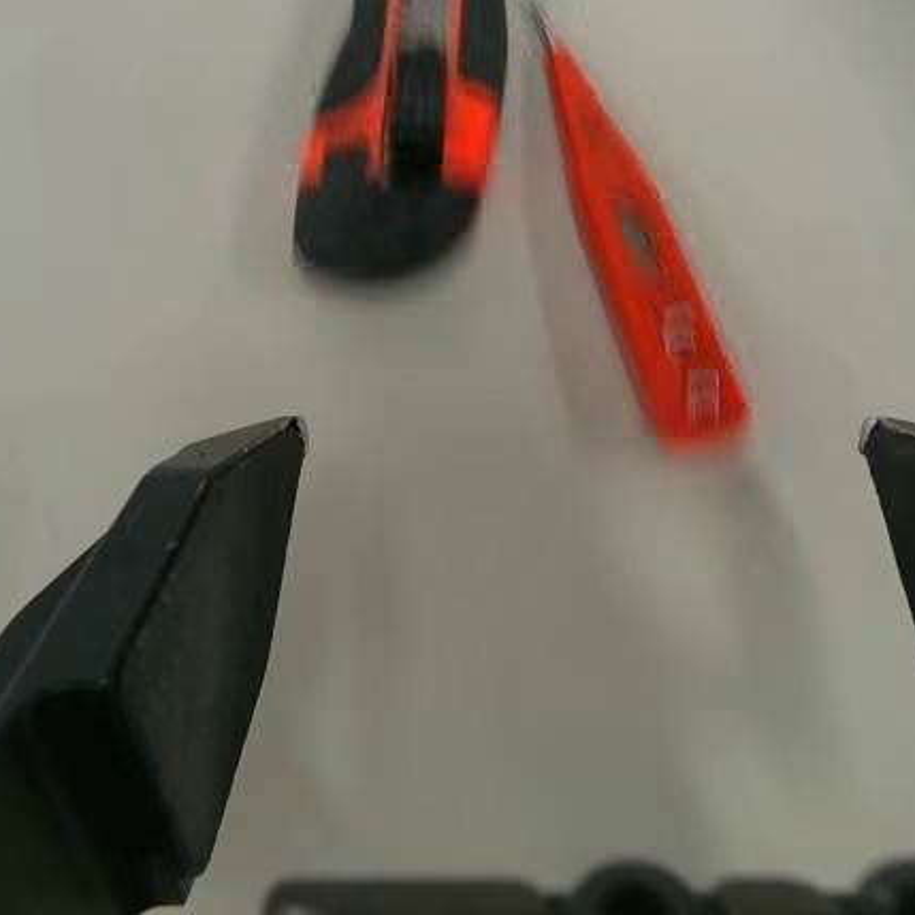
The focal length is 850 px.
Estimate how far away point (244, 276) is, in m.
0.15
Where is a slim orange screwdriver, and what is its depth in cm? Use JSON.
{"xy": [683, 376], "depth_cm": 15.0}
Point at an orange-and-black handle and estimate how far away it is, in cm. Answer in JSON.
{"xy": [408, 114], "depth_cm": 15.8}
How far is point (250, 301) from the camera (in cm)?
15.0
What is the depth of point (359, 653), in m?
0.13
